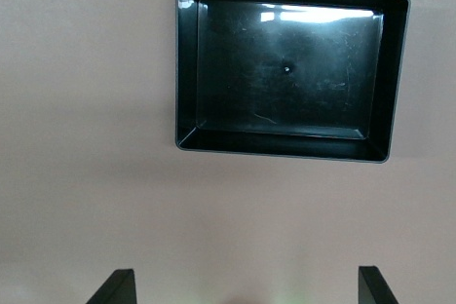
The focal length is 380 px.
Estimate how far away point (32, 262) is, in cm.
73.7
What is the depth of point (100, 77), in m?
0.642
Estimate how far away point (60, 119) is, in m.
0.662
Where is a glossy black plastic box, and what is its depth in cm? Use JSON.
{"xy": [287, 71], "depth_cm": 62.9}
